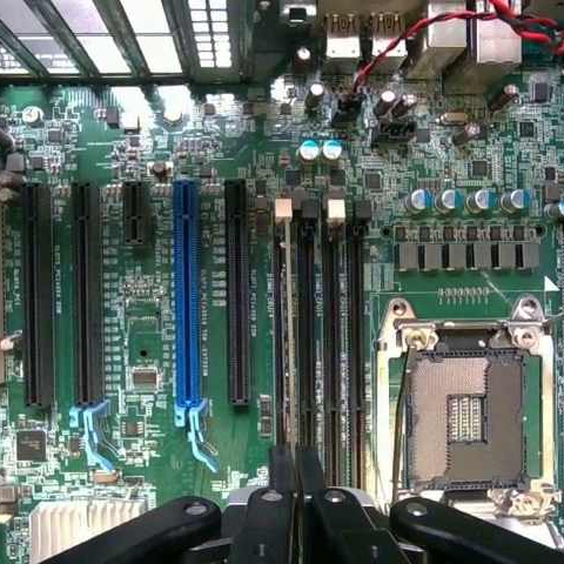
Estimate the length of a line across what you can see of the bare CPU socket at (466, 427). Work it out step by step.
True span ≈ 5.7 cm
Edges: (466, 353), (466, 487)
Span in pixels = 487 − 353 = 134 px
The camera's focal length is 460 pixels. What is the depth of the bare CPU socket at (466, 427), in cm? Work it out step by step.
Distance from the camera = focal length × true span / span in pixels = 460 × 5.7 / 134 = 19.6 cm
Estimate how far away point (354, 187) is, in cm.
19.5
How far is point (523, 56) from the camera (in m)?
0.194
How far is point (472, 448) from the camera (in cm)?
19.4
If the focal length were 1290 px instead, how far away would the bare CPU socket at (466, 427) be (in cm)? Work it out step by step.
Distance from the camera = focal length × true span / span in pixels = 1290 × 5.7 / 134 = 54.9 cm
